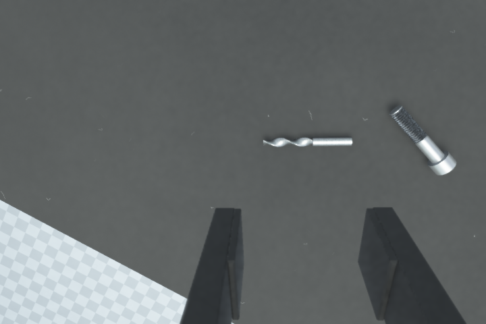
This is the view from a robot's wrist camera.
The separation between the fingertips and the spot at pixel x=179, y=86 measures 17.1 centimetres.
The left/right gap between the gripper fingers and the drill bit seen at x=312, y=142 measures 2.2 centimetres to the right.
The side-to-side move that centers the gripper on the bolt seen at x=424, y=143 is 9.5 centimetres to the right.
When the spot at pixel x=32, y=127 and the spot at pixel x=444, y=114 are compared by distance to the fingertips, the closer is the spot at pixel x=444, y=114.
